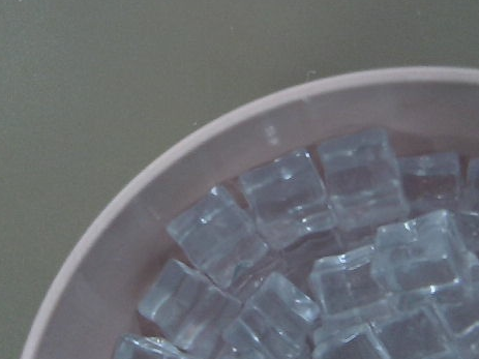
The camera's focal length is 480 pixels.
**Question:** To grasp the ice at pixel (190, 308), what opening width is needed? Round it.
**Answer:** Looks like 0.03 m.

